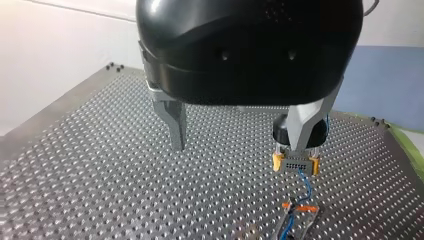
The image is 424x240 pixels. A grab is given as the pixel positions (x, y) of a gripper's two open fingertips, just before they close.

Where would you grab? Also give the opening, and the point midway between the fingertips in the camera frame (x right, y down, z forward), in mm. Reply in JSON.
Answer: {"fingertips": [[301, 200], [320, 228]], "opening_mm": 59, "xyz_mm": [152, 135, 488]}

